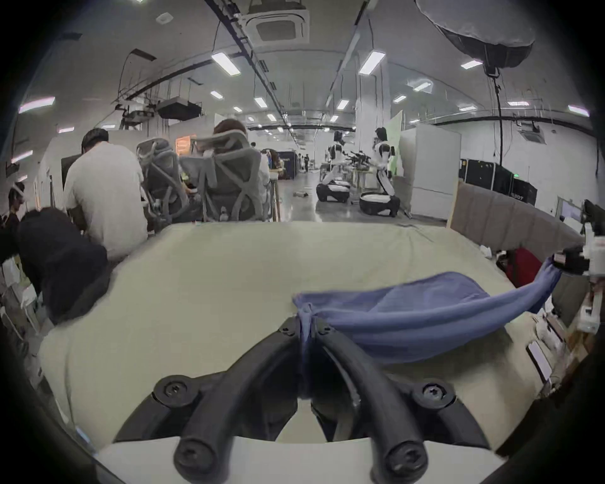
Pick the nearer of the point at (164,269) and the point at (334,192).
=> The point at (164,269), I think.
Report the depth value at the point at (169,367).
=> 255 millimeters from the camera.
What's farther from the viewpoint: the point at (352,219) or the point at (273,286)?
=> I think the point at (352,219).
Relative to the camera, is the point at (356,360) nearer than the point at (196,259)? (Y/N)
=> Y
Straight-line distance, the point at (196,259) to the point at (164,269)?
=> They're about 142 millimeters apart.
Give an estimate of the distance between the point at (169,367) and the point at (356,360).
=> My estimate is 429 millimeters.
